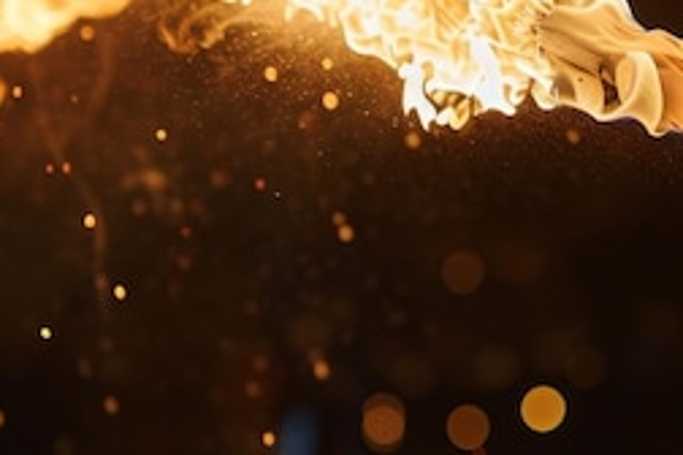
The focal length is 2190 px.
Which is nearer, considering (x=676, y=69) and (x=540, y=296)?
(x=676, y=69)

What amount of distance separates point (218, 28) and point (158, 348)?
1.92 m

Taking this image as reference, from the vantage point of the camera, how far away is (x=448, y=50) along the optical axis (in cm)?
351

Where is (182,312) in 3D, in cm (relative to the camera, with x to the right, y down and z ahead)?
(-46, 24, 631)

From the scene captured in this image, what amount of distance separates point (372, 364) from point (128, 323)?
2.38 ft

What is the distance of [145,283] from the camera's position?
6390mm

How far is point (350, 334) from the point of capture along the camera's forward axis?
626 centimetres

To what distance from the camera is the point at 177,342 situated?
6310 mm

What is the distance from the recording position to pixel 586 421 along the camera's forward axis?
5654 millimetres

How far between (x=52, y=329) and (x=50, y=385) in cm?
17

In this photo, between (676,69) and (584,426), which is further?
(584,426)

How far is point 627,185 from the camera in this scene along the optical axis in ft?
18.9

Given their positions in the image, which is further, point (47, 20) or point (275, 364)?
point (275, 364)

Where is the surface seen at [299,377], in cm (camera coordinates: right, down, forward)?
(-12, 43, 635)

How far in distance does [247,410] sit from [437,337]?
58cm

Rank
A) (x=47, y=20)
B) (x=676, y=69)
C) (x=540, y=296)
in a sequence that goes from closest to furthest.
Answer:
(x=676, y=69), (x=47, y=20), (x=540, y=296)

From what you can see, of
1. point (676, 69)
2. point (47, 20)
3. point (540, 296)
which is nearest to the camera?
point (676, 69)

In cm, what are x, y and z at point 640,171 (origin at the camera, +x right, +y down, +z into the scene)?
(79, -15, 574)

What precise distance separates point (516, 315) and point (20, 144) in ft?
5.04

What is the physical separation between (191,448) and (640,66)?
10.3 ft

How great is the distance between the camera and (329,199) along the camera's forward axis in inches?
240

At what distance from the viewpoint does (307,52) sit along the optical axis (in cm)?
449

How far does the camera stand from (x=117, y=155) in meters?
6.17
